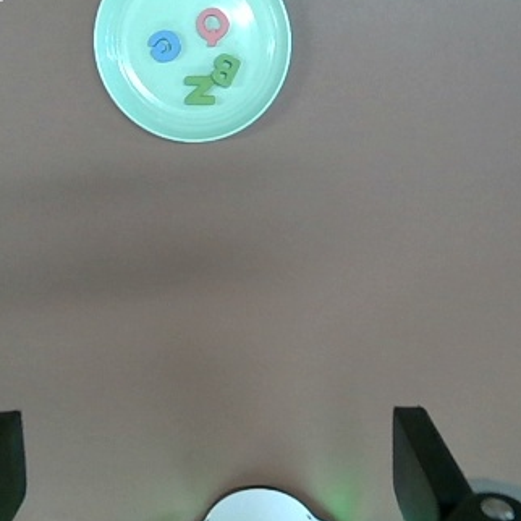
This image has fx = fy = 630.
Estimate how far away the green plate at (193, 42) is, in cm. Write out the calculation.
Physical span ≈ 20.1 cm
Edges: (93, 41), (292, 41)
Span in the image = 292 − 93 = 199 px
Depth = focal length × physical span / span in the image = 630 × 20.1 / 199 = 63.6 cm
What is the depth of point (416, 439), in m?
0.129
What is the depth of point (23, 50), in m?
0.661
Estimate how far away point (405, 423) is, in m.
0.141
